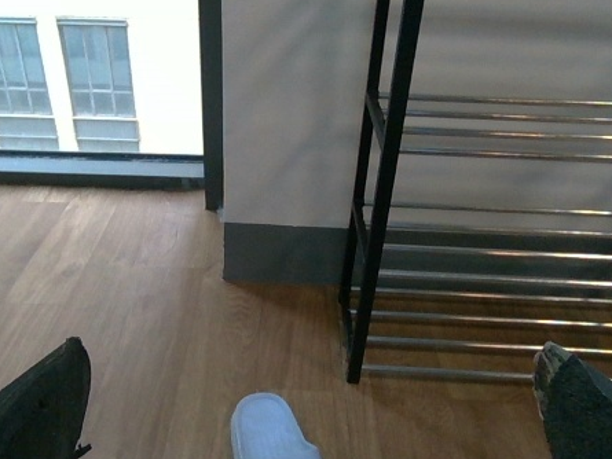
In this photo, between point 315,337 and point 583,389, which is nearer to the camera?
point 583,389

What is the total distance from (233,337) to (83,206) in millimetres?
544

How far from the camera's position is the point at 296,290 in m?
0.91

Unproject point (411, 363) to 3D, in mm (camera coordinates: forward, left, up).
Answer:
(788, -149, -190)

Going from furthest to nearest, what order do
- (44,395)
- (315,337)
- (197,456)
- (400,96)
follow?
1. (315,337)
2. (197,456)
3. (400,96)
4. (44,395)

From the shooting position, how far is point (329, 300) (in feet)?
2.94

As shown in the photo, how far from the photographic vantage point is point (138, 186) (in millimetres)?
1250

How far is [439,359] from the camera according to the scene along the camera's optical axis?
0.80 meters

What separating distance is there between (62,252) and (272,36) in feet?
1.92

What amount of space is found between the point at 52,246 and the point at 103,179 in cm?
28.1

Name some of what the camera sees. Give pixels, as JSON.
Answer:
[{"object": "shoe rack", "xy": [505, 151]}]

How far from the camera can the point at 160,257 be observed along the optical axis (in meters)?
0.99

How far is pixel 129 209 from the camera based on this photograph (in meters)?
1.14

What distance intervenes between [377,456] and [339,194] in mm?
376

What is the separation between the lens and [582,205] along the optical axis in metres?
0.88

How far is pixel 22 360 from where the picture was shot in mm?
749

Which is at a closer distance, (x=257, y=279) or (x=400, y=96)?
(x=400, y=96)

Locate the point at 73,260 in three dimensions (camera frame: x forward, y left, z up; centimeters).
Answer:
(96.8, 42.5, -5.7)
